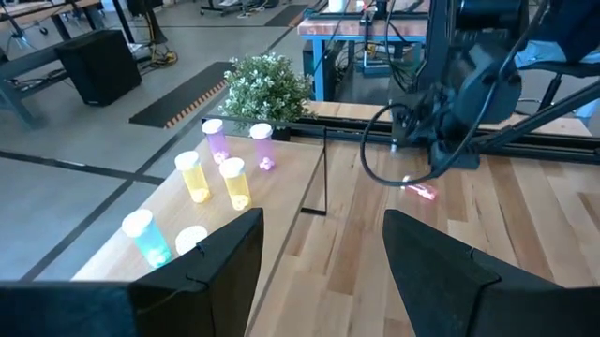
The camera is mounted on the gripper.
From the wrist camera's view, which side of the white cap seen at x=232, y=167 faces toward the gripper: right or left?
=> right
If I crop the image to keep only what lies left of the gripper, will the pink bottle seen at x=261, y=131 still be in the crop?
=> yes
